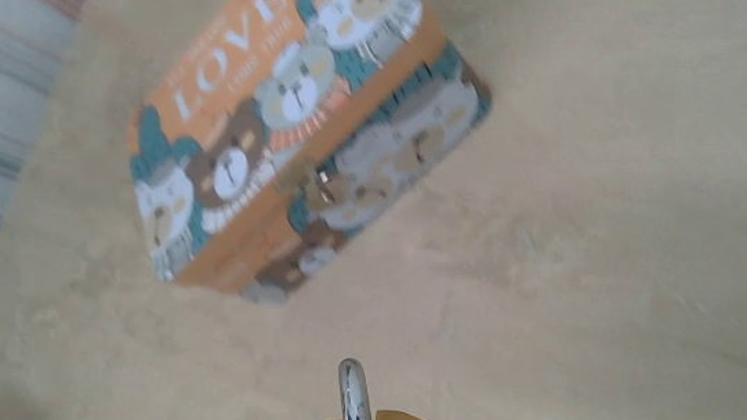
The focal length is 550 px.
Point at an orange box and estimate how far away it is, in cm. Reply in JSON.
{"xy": [325, 91], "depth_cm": 22.6}
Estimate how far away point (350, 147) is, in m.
0.24
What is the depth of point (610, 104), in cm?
22.8
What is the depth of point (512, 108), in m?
0.26
